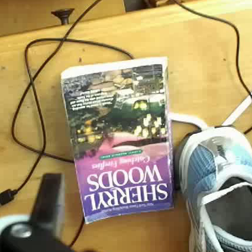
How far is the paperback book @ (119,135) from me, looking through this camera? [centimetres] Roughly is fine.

~46 centimetres

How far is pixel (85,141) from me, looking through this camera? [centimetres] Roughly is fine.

~45 centimetres

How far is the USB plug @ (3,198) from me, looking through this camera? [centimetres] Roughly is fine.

~52 centimetres

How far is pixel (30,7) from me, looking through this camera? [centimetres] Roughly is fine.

~80 centimetres

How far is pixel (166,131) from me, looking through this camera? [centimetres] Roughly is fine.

~46 centimetres

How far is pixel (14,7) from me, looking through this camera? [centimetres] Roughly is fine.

~80 centimetres

